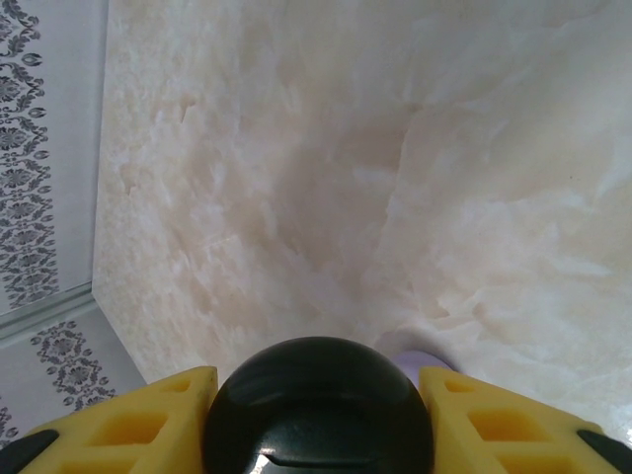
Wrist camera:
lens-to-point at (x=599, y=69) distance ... 12.0 centimeters
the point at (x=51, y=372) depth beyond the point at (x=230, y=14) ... 42.1 centimeters
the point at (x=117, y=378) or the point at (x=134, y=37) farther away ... the point at (x=117, y=378)
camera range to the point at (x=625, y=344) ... 14.2 centimeters
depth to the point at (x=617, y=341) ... 14.3 centimeters
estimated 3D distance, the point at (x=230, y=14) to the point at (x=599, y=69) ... 18.4 centimeters
